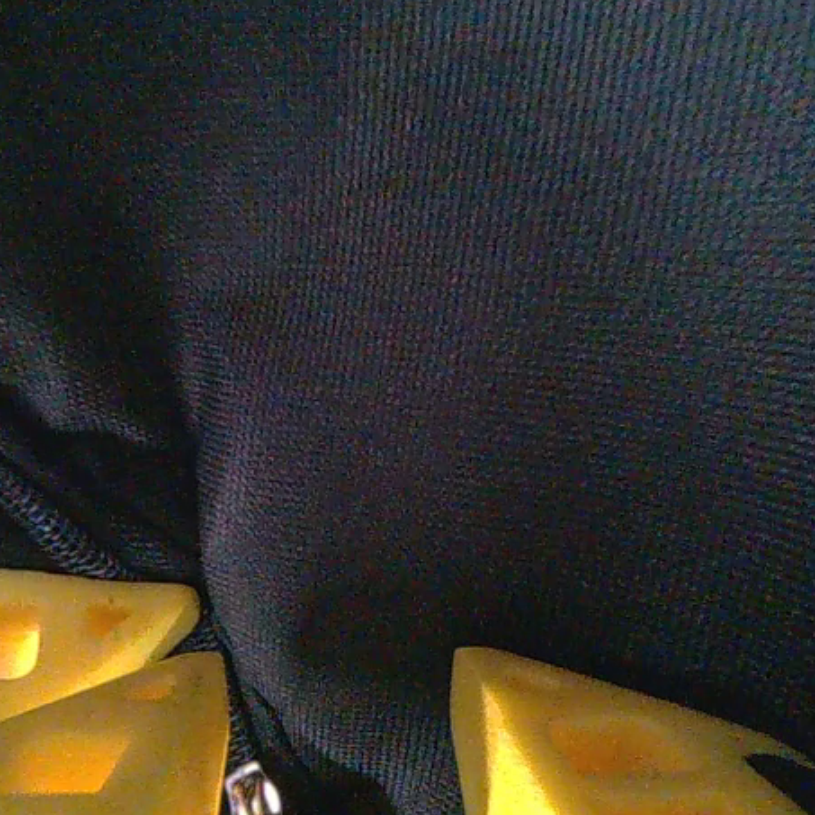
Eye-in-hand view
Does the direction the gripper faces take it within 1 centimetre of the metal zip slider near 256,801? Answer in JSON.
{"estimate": false}
